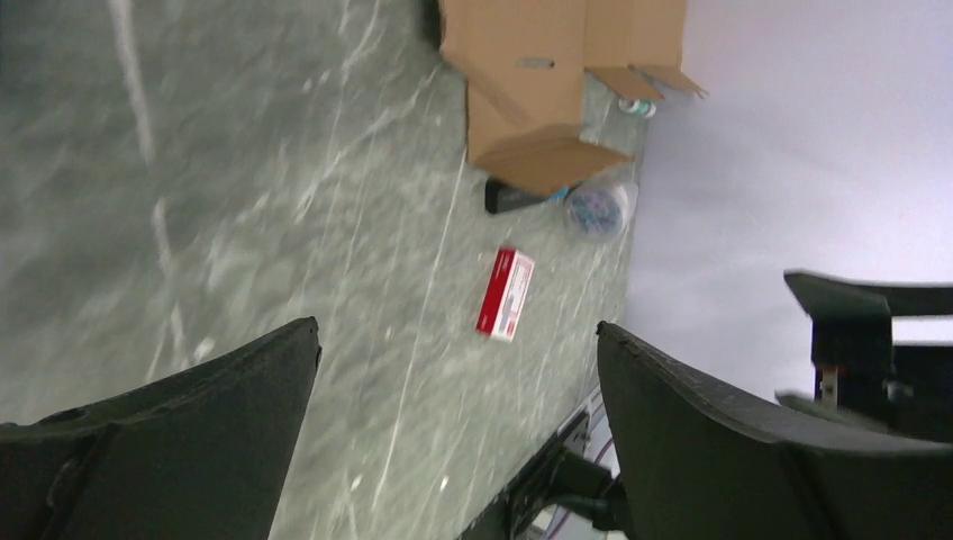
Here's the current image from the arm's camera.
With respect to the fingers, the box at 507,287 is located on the right.
